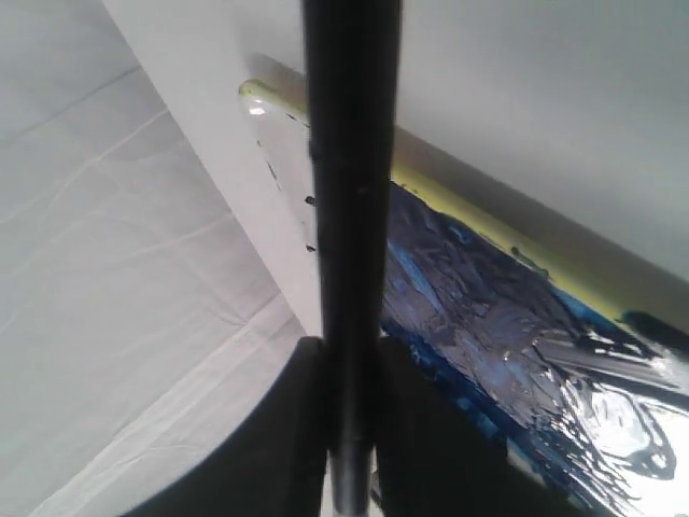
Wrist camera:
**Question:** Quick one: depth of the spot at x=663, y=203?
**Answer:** It's 10.9 cm away.

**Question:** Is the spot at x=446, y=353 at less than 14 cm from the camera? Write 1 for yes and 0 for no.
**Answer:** 0

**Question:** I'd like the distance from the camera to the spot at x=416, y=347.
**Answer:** Around 32.2 cm.

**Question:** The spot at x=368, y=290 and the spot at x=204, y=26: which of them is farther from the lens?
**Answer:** the spot at x=204, y=26

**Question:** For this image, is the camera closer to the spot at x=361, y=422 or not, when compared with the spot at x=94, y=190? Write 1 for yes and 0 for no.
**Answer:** 1

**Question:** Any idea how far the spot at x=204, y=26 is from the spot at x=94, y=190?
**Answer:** Approximately 32.6 cm.

